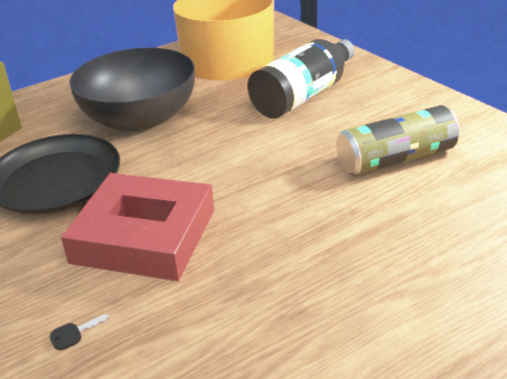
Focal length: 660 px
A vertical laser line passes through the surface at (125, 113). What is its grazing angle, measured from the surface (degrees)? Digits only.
11
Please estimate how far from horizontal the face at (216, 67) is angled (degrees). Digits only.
88
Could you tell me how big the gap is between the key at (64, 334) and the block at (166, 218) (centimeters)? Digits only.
5.7
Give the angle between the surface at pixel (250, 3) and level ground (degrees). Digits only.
88
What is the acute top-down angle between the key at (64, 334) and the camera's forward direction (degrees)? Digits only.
59
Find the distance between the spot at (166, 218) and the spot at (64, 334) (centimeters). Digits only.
16.8
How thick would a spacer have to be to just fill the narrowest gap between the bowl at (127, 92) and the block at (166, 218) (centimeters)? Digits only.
10.7
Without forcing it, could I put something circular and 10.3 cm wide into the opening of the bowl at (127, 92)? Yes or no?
yes
